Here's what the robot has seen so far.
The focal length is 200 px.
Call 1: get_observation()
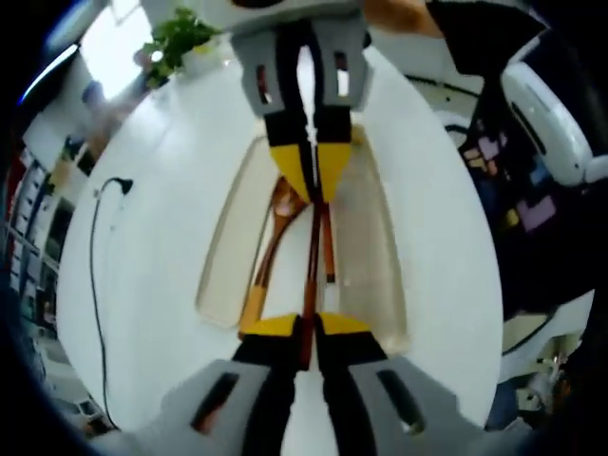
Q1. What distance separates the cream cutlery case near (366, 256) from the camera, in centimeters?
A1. 17.1

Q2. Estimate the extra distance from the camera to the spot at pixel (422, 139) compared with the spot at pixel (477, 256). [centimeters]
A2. 7.5

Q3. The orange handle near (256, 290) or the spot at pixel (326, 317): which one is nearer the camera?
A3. spot at pixel (326, 317)

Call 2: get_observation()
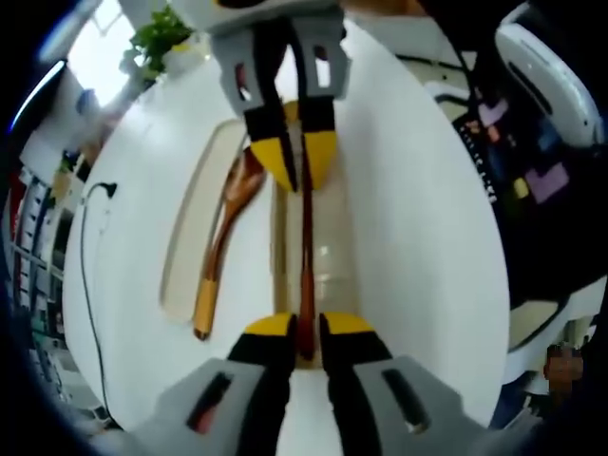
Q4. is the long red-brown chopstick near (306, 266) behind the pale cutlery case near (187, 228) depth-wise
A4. No.

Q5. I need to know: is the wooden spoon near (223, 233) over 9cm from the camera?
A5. Yes.

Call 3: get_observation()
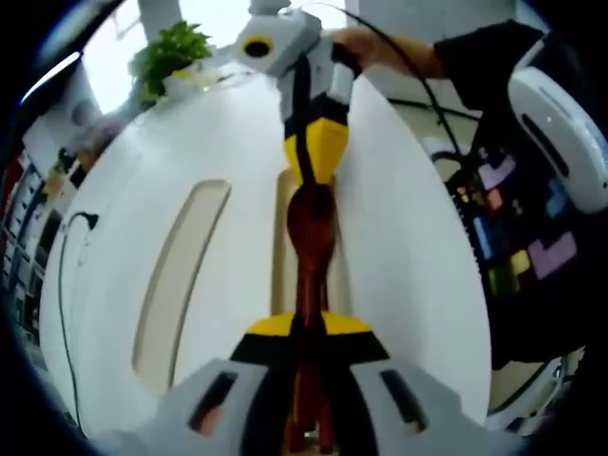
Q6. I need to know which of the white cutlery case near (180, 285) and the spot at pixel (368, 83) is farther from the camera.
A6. spot at pixel (368, 83)

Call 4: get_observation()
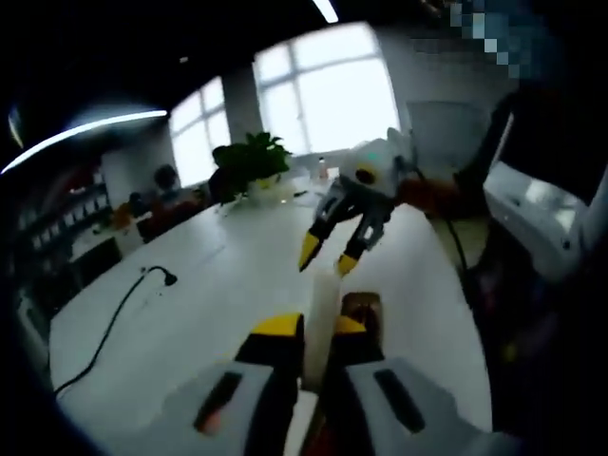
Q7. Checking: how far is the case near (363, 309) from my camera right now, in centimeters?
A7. 20.9

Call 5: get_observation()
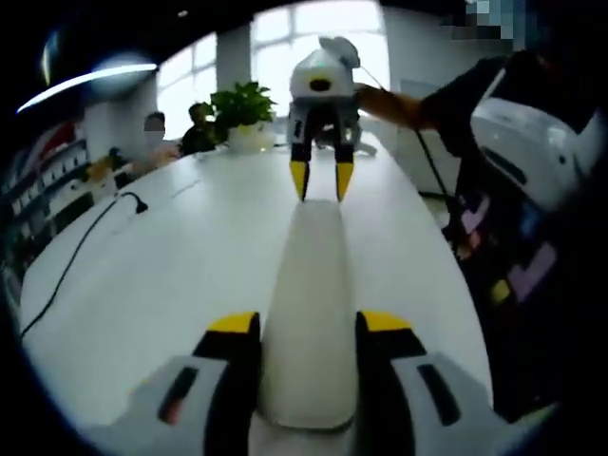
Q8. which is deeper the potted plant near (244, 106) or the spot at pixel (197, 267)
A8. potted plant near (244, 106)

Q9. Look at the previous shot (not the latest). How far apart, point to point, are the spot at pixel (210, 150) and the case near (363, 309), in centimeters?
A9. 339.8

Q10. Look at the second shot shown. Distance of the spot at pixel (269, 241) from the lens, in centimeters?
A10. 15.3

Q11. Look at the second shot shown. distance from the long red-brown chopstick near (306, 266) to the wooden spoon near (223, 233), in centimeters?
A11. 7.6

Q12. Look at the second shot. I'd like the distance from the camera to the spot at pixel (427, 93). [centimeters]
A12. 19.1

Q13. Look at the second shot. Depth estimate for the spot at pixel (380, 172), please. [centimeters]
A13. 15.8

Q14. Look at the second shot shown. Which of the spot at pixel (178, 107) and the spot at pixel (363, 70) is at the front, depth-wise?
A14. spot at pixel (363, 70)

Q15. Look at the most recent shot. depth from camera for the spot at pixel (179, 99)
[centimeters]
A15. 231.0

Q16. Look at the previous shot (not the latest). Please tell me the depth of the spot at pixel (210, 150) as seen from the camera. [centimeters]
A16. 282.8

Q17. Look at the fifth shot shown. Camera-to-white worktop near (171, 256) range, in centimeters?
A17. 20.8

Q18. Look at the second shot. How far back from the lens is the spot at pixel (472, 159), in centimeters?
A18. 18.8

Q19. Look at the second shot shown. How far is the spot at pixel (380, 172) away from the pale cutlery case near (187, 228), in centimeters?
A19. 19.1

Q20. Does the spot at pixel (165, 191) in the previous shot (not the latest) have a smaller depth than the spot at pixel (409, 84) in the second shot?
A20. No.

